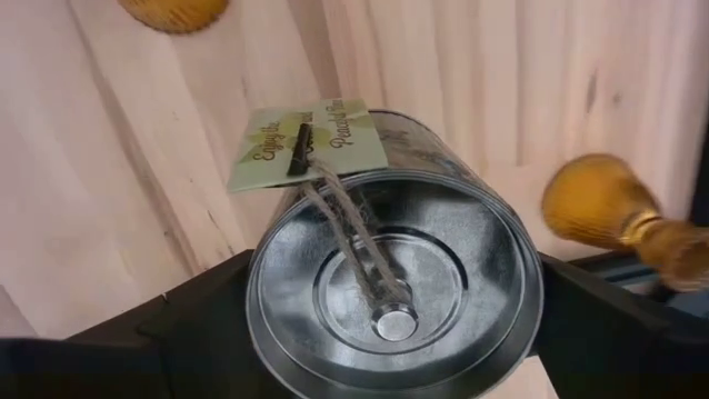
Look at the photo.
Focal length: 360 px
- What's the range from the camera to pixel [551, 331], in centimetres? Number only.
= 8.7
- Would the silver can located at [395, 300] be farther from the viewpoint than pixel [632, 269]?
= No.
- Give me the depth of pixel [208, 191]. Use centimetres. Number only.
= 24.8
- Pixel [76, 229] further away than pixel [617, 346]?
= Yes.
